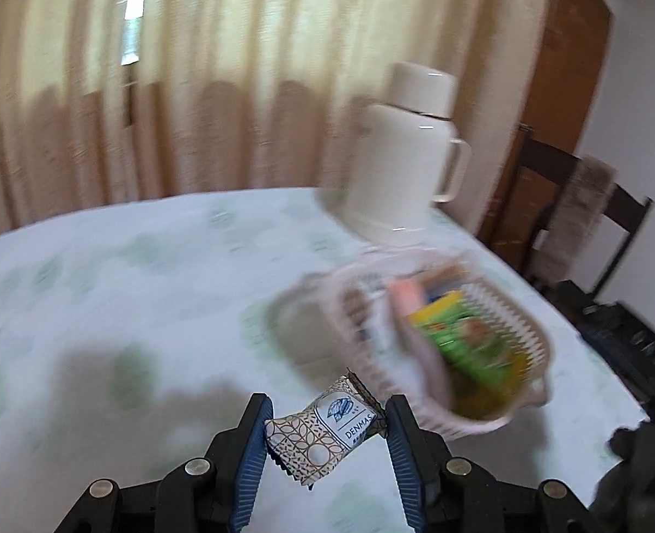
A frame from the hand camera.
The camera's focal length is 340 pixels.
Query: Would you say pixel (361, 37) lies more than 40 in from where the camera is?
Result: No
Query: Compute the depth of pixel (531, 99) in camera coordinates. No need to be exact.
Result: 52 in
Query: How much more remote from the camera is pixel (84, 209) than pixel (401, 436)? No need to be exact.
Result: 23 in
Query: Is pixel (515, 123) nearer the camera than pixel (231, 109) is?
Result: No
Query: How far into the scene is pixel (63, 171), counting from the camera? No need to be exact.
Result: 25 in
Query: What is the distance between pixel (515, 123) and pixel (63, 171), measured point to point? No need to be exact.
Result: 60 in
